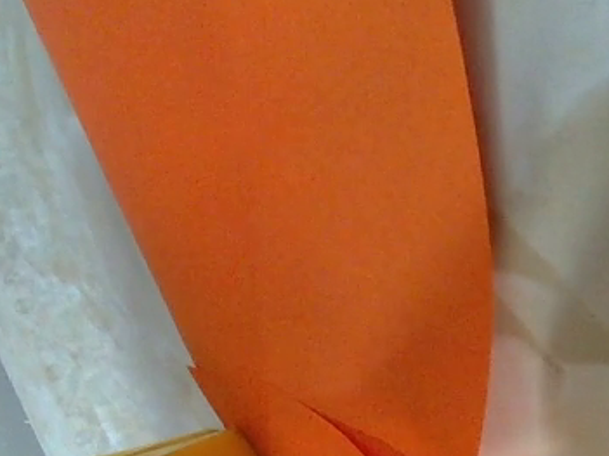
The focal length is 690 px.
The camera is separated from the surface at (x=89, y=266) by 9.1 in.
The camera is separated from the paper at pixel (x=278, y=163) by 4.4 in.
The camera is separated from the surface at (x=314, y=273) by 4.4 in.
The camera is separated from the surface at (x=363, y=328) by 4.1 in.
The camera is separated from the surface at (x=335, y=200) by 3.9 in.
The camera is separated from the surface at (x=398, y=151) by 3.4 in.
